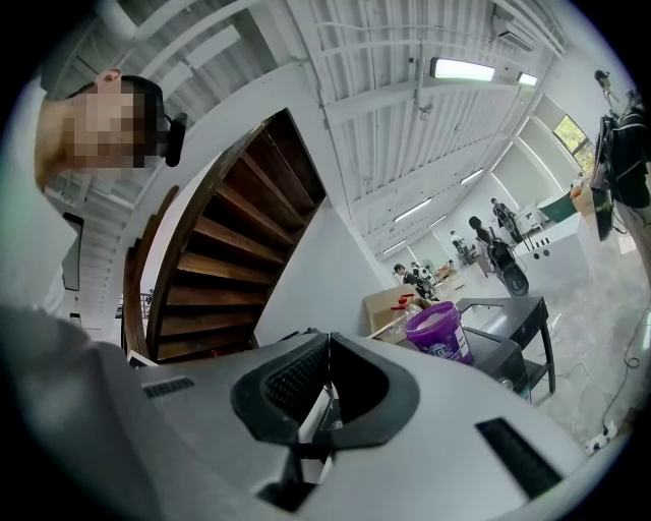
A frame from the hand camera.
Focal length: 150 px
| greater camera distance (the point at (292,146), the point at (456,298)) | the point at (456,298) |
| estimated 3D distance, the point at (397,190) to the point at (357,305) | 2.36 metres |
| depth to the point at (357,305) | 1.71 metres |
